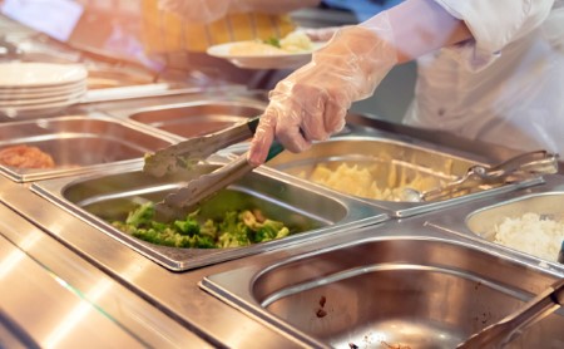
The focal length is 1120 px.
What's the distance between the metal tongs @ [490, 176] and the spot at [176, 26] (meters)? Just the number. 0.86
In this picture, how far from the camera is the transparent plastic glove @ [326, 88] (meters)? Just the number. 1.21
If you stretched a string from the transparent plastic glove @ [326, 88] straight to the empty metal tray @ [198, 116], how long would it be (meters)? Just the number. 0.53
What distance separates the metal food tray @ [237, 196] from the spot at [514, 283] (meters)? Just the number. 0.40
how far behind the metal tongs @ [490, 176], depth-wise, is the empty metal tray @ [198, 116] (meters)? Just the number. 0.38
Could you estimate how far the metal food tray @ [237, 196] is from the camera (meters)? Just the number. 1.35
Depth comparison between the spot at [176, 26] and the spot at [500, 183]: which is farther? spot at [176, 26]
